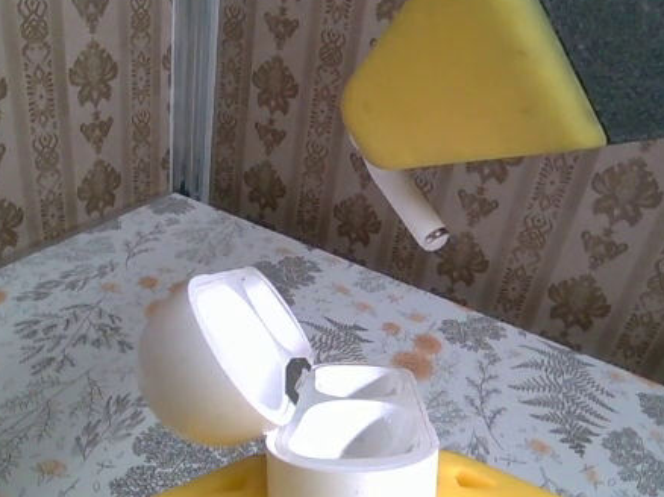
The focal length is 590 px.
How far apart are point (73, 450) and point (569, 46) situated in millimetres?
429

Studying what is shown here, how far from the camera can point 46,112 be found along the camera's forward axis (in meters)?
0.624

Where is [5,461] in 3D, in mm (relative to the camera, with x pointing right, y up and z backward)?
(-221, -144, -393)

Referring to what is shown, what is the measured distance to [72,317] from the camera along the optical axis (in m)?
0.537

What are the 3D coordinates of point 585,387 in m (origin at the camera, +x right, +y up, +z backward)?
(0.244, -0.133, -0.559)

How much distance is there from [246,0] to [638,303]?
57.0cm

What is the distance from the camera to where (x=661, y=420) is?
533 millimetres

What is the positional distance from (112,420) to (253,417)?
0.420 metres

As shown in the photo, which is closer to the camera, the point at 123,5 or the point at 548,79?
the point at 548,79

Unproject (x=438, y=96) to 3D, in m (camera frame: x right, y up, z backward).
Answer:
(0.016, 0.023, -0.088)

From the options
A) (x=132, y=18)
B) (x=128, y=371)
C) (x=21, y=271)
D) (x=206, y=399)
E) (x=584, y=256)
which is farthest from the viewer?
(x=132, y=18)

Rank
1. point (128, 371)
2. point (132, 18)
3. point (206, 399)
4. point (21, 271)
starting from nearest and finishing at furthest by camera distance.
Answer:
1. point (206, 399)
2. point (128, 371)
3. point (21, 271)
4. point (132, 18)

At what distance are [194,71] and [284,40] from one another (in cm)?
13.3

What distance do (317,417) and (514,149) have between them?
0.047 metres

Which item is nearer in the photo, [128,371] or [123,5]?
[128,371]

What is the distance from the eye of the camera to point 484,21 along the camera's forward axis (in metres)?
0.079

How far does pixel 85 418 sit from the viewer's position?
17.14 inches

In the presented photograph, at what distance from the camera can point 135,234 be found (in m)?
0.685

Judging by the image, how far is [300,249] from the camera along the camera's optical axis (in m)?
0.715

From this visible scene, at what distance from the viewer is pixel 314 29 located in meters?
0.693

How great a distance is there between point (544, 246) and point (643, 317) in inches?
5.06

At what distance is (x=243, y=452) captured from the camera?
1.413ft

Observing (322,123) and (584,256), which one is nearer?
(584,256)
